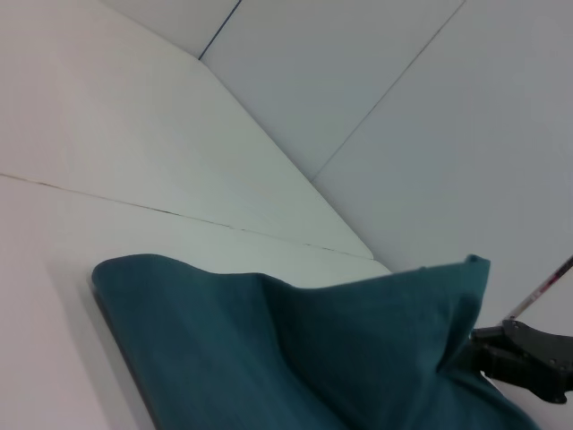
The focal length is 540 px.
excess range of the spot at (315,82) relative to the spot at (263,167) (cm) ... 16.6
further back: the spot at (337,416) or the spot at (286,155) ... spot at (286,155)
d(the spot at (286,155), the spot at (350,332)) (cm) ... 67.3
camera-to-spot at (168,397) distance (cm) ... 28.7
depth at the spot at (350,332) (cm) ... 36.3
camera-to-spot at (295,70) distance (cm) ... 102.8
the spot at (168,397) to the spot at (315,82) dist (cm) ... 80.0
